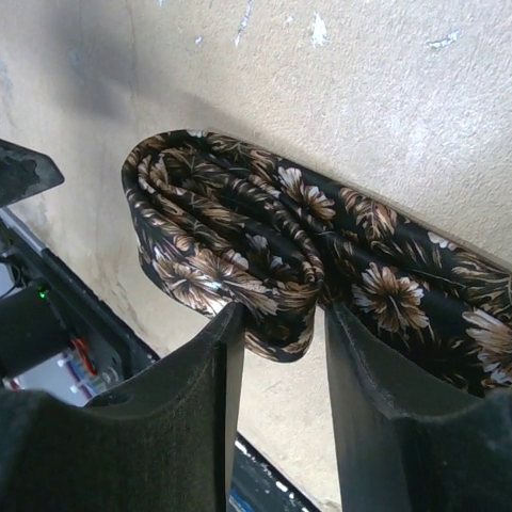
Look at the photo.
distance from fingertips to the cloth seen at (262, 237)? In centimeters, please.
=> 2.5 centimeters
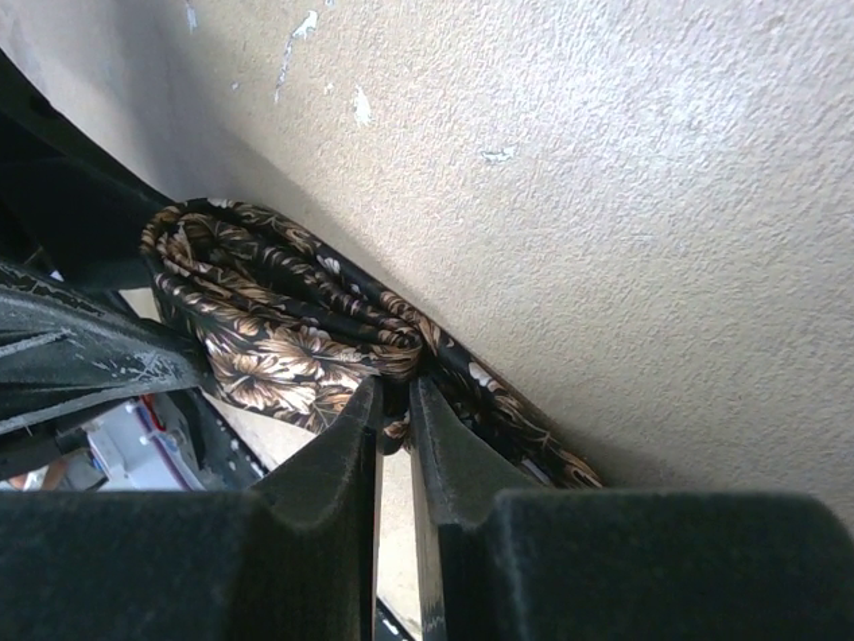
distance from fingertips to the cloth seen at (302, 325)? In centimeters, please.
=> 2.8 centimeters
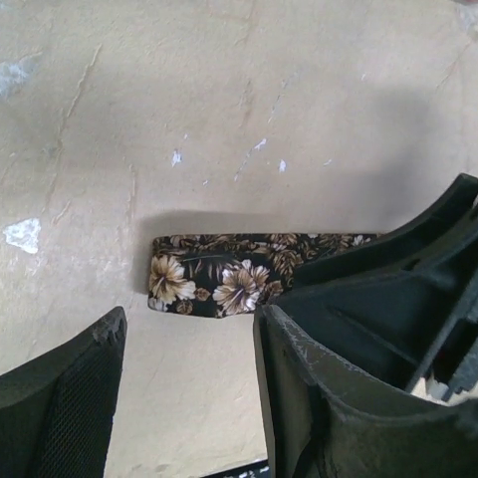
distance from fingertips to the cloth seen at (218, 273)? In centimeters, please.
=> 7.3 centimeters
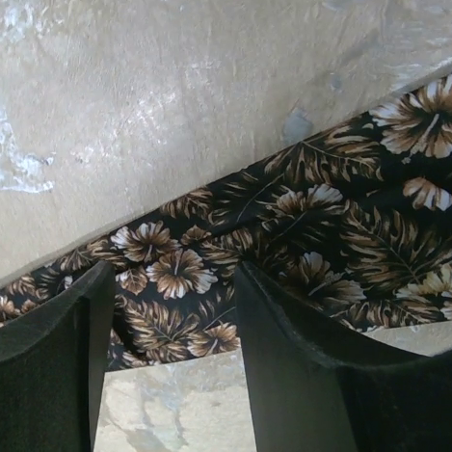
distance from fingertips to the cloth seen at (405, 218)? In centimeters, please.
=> 7.5 centimeters
